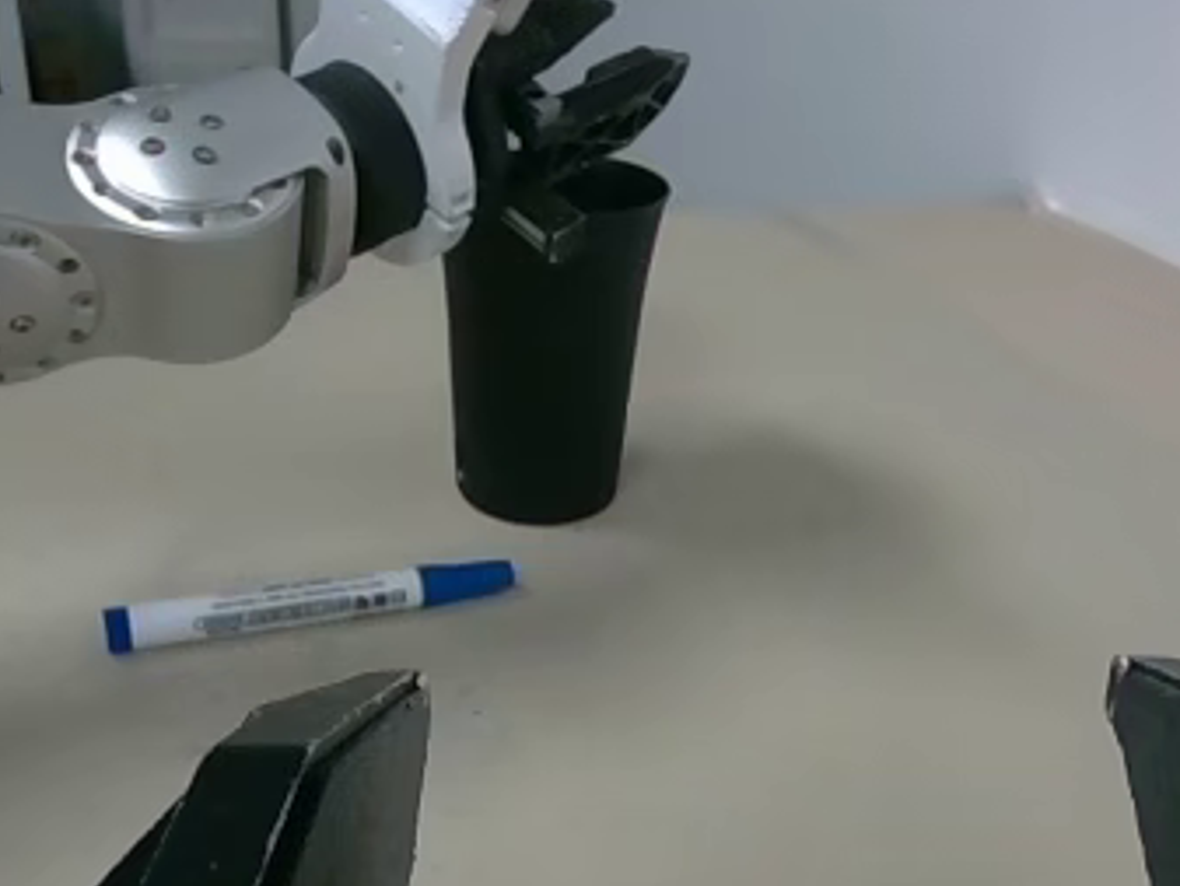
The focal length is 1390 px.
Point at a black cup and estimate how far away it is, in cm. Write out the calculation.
Position in the image: (544, 327)
Opposite edges: (450, 321), (633, 353)
Size in the image = sqrt((633 - 450)**2 + (353 - 321)**2) = 186 px
Physical size ~ 6.0 cm
Depth = focal length * physical size / size in the image = 1390 * 6.0 / 186 = 44.8 cm
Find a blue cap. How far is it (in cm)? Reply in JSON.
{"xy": [474, 579], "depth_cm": 41.9}
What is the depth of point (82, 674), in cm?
37.4
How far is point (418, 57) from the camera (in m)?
0.34
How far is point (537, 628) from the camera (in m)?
0.41
